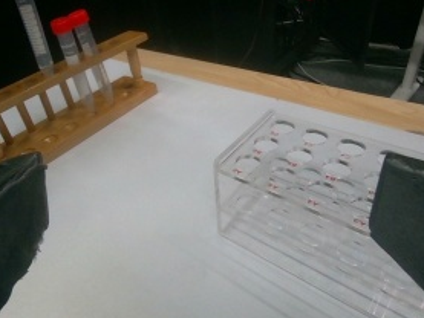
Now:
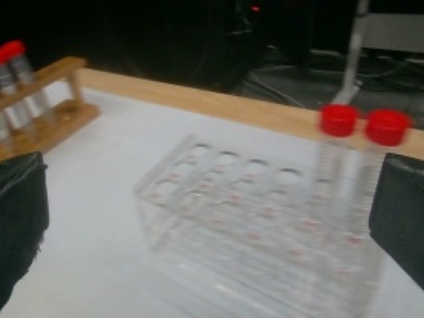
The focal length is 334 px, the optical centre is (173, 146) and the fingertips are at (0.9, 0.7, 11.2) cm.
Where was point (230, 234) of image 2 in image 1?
[324, 216]
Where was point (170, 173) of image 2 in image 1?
[252, 149]
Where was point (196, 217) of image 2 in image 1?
[285, 197]
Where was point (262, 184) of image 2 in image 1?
[359, 165]
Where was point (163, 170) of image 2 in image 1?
[243, 145]
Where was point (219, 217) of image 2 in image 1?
[312, 198]
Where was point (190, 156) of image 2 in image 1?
[272, 133]
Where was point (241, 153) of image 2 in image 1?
[330, 132]
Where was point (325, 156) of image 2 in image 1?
out of view
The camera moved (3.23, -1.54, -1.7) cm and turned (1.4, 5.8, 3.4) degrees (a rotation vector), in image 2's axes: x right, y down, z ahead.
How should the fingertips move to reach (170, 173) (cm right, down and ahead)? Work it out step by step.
Match in image 1: (252, 149)
Lens distortion: small
With the camera's turn undone = (252, 149) rotated by (-1.4, -5.8, -3.4) degrees = (217, 153)
Disparity in x = 217 - 170 = 47 px
Pixels from centre = 217 - 173 = 44 px
Depth = (focal length · move right - pixels from centre · move ahead) / disparity = (334 · 3.23 - 44 · (-1.7)) / 47 = (1078.82 - (-74.8)) / 47 = 1153.62 / 47 = 24.5 cm
Right of the camera = (x - centre x) · depth / focal length = (170 - 173) · 24.5 / 334 = -0.2 cm
Down from the camera = (y - centre y) · depth / focal length = (173 - 146) · 24.5 / 334 = 2.0 cm
Offset = (right, down, depth) - fingertips = (-0.2, 2.0, 24.5) - (0.9, 0.7, 11.2) = (-1.1, 1.3, 13.3) cm
Between the fingers? no
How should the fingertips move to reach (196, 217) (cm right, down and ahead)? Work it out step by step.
Match in image 1: (285, 197)
Lens distortion: small
With the camera's turn undone = (285, 197) rotated by (-1.4, -5.8, -3.4) degrees = (252, 198)
Disparity in x = 252 - 196 = 56 px
Pixels from centre = 252 - 173 = 79 px
Depth = (focal length · move right - pixels from centre · move ahead) / disparity = (334 · 3.23 - 79 · (-1.7)) / 56 = (1078.82 - (-134.3)) / 56 = 1213.12 / 56 = 21.7 cm
Right of the camera = (x - centre x) · depth / focal length = (196 - 173) · 21.7 / 334 = 1.5 cm
Down from the camera = (y - centre y) · depth / focal length = (217 - 146) · 21.7 / 334 = 4.6 cm
Offset = (right, down, depth) - fingertips = (1.5, 4.6, 21.7) - (0.9, 0.7, 11.2) = (0.6, 3.9, 10.5) cm
Between the fingers? no
